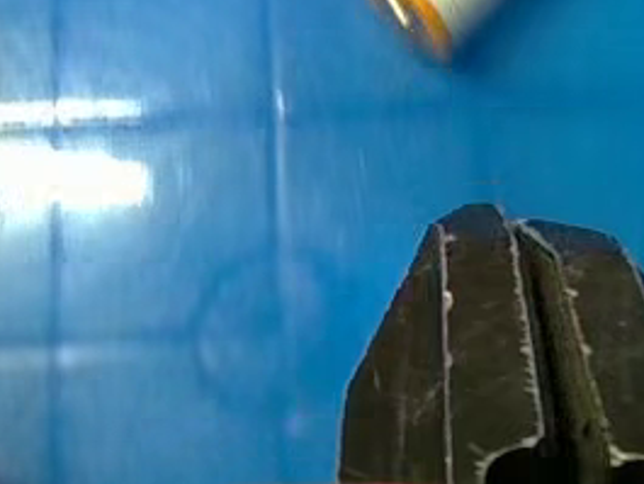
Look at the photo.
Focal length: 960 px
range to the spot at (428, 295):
10.0 cm
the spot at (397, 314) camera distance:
9.9 cm
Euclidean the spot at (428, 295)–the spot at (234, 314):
2.2 cm
